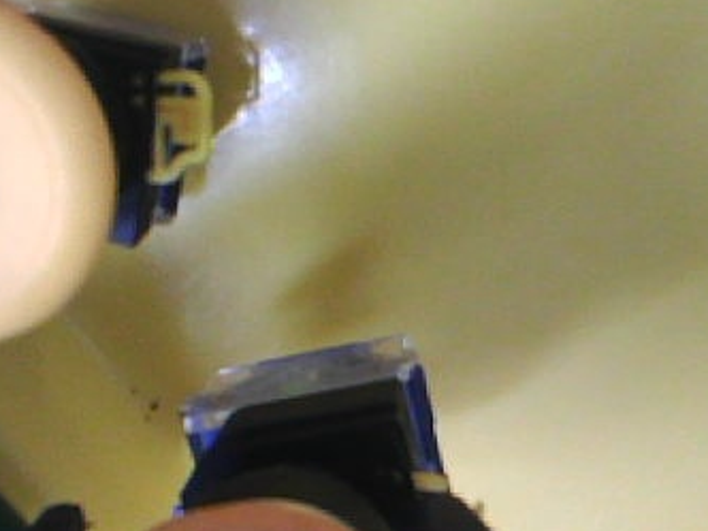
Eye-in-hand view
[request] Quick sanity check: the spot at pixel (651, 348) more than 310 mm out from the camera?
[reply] No.
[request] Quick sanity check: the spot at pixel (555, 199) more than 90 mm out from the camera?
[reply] Yes.
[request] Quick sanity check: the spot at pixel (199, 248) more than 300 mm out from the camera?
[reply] No.
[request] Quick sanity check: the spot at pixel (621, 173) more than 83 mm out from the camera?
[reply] Yes.
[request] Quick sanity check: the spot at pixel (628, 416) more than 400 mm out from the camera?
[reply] No.
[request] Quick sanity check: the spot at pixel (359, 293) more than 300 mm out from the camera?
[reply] No.
